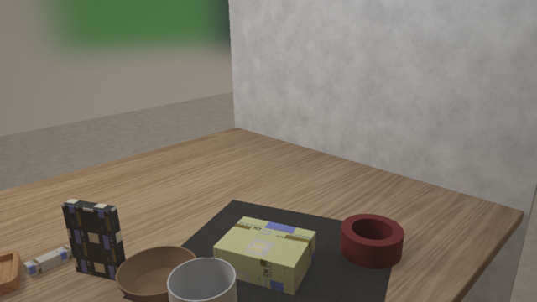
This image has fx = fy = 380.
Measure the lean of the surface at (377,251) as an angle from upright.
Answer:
0°
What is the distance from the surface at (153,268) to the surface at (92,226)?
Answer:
13 centimetres
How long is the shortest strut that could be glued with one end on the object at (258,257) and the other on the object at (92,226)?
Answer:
15 centimetres
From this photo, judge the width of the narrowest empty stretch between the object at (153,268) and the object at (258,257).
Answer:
3 centimetres
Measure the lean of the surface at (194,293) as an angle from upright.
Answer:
0°
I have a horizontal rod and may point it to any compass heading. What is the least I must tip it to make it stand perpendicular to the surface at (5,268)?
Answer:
90°
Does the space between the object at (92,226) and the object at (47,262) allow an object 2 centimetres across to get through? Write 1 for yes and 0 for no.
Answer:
1
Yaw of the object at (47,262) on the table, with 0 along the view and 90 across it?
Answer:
41°
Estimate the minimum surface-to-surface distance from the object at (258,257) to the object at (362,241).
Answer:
5 centimetres
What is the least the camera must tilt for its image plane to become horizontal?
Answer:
70°
